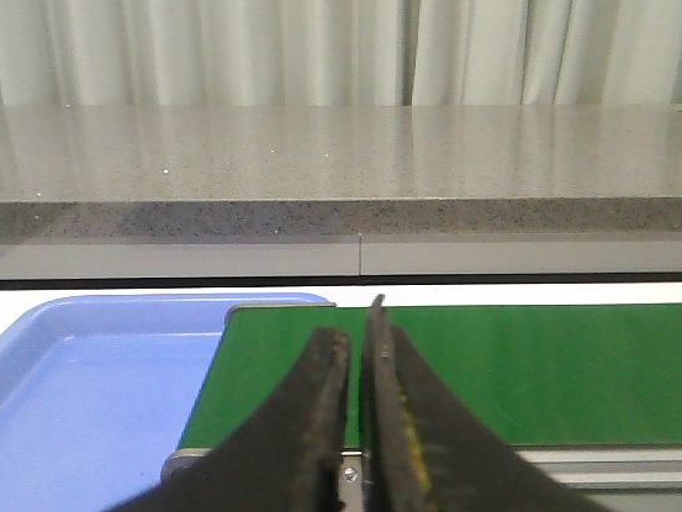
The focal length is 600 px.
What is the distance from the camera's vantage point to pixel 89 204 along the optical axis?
1.960ft

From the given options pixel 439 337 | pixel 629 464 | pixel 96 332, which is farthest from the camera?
pixel 96 332

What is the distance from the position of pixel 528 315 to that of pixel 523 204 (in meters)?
0.19

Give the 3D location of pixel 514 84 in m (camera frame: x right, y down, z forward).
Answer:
(0.294, -0.290, 1.006)

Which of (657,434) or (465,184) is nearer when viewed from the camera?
(657,434)

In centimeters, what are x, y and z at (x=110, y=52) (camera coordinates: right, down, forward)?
(-38.1, -33.7, 100.4)

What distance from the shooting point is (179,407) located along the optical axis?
0.44 metres

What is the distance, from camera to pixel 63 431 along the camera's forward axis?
422 millimetres

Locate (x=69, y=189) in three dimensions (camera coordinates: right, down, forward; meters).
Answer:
(-0.278, -0.069, 0.631)

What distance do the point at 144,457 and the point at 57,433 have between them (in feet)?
0.23

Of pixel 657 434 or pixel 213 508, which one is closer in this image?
pixel 213 508

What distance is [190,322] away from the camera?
0.54 meters

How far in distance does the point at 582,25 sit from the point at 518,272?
0.57 m

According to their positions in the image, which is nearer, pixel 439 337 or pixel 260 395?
pixel 260 395

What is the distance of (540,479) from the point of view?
0.07m

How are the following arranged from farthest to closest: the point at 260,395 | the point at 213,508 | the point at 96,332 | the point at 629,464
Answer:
the point at 96,332 → the point at 260,395 → the point at 629,464 → the point at 213,508

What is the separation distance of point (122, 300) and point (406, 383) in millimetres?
489

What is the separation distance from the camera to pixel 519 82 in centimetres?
100.5

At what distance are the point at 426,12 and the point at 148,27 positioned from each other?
0.45 m

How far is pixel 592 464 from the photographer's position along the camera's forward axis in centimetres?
30.0

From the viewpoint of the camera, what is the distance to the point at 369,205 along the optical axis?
0.59 metres

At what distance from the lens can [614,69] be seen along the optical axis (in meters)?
1.00

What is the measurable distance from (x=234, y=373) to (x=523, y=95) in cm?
82.0
